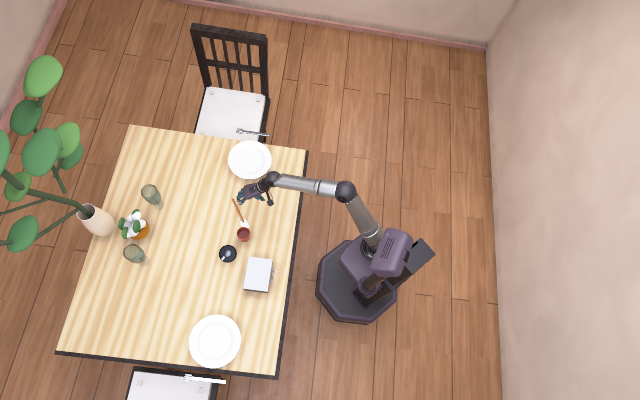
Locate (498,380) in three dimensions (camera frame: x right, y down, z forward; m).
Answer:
(1.185, 1.198, 2.747)

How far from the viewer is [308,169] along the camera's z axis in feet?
10.368

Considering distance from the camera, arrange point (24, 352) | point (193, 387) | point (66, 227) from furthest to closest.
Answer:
1. point (66, 227)
2. point (24, 352)
3. point (193, 387)

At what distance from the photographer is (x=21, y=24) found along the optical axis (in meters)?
3.052

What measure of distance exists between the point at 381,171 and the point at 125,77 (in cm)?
216.0

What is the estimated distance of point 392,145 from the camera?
3.312 m

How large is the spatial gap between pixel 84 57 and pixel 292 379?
2.934 metres

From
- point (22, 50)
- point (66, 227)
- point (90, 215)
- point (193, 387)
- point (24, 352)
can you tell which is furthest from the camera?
point (22, 50)

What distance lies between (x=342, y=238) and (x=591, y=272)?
59.48 inches

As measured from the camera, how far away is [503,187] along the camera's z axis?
3088mm

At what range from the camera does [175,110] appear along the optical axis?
322.6 centimetres

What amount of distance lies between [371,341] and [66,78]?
3032mm

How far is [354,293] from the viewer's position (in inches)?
101.67

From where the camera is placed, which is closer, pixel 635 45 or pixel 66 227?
pixel 635 45

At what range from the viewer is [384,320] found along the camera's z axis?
2.812m

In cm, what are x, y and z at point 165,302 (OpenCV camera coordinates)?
(-74.7, 49.5, 199.9)

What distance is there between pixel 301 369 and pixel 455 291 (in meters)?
1.199

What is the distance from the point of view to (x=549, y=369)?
2.289m

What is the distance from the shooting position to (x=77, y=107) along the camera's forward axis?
10.335 feet

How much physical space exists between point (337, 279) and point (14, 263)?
210.9 centimetres

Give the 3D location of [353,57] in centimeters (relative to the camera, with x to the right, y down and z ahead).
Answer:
(29.1, -123.6, 358.9)

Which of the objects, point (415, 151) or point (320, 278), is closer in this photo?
point (320, 278)

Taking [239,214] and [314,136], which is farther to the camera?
[314,136]
